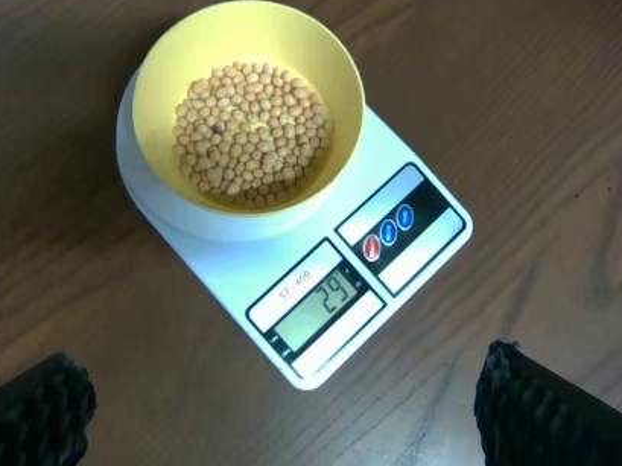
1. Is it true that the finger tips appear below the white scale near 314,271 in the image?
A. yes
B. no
A.
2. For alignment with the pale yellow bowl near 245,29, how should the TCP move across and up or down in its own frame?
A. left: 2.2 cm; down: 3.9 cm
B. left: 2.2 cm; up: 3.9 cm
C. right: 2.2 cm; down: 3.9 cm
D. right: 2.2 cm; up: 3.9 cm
B.
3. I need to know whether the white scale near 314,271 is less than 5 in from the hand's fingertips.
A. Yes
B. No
B.
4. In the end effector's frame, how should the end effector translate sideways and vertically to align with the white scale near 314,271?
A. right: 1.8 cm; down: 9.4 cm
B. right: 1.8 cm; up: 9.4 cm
A.
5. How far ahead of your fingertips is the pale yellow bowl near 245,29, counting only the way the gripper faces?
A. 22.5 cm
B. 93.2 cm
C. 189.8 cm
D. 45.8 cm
A.
